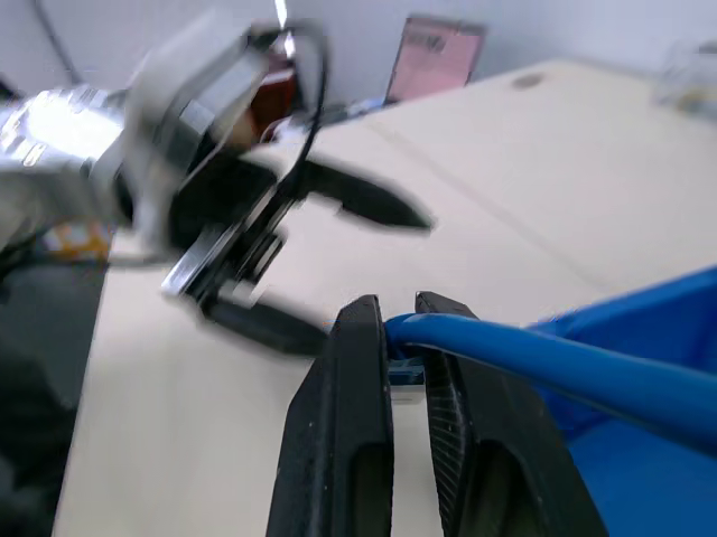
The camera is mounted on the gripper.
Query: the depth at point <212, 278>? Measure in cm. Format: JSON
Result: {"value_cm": 18.1}
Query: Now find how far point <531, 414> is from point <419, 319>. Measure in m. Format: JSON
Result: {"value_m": 0.022}
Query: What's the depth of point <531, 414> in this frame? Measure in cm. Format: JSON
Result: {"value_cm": 6.2}
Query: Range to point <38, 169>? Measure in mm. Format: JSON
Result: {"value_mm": 197}
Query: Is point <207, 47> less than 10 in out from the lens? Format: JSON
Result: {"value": true}
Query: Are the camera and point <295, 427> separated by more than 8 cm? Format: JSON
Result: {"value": false}
